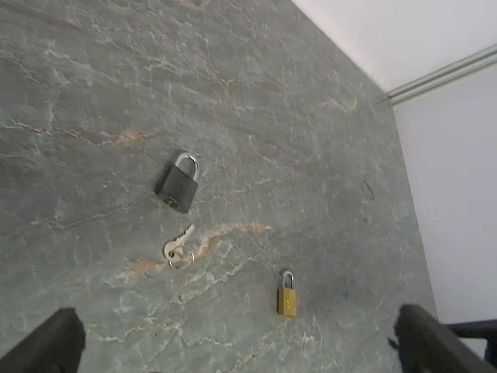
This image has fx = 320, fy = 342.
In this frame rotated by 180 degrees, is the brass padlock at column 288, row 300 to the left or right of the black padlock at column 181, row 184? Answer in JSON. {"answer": "left"}
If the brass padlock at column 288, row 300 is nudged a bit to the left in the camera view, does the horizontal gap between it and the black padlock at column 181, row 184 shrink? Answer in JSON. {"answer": "yes"}
